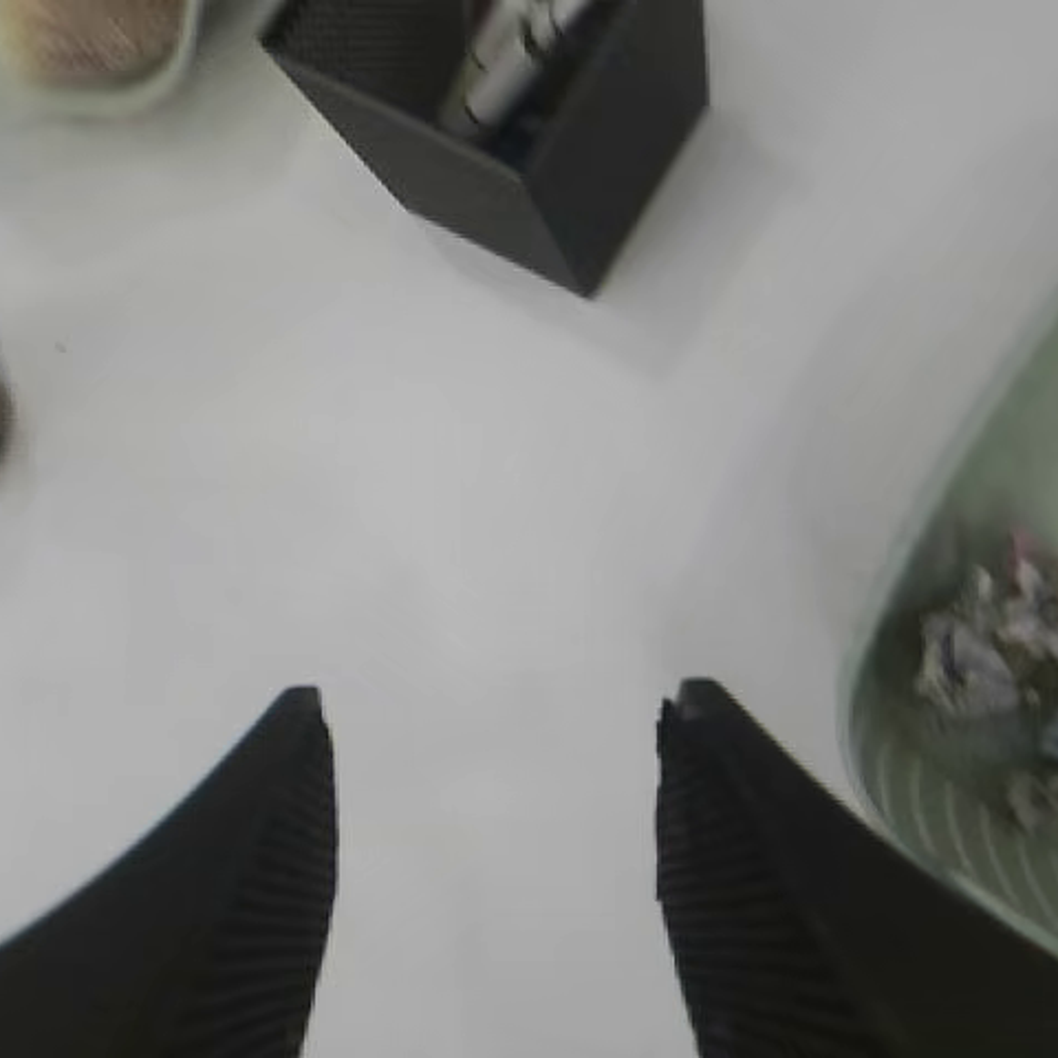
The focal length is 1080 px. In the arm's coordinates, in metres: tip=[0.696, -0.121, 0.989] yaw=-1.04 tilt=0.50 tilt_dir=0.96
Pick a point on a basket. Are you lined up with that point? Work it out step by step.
Basket: at (1023, 549)
Going straight down, the gripper lands at: (627, 590)
Gap right in the image ≈ 0.101 m
Gap up in the image ≈ 0.014 m
Image right, in the arm's axes = (cos(yaw), sin(yaw)) = (cos(-1.04), sin(-1.04)) = (0.506, -0.862)
Image up, in the arm's axes = (-sin(yaw), cos(yaw)) = (0.862, 0.506)
Move = gap right × image right + gap up × image up = 0.101 × (0.506, -0.862) + 0.014 × (0.862, 0.506) = (0.063, -0.080) m
Target = tip + move = (0.696, -0.121) + (0.063, -0.080) = (0.759, -0.201) m
Length of the move = √(0.063² + (-0.080)²) = 0.102 m
Lined up (within 0.02 m)? 0.102 ≥ 0.02, so no
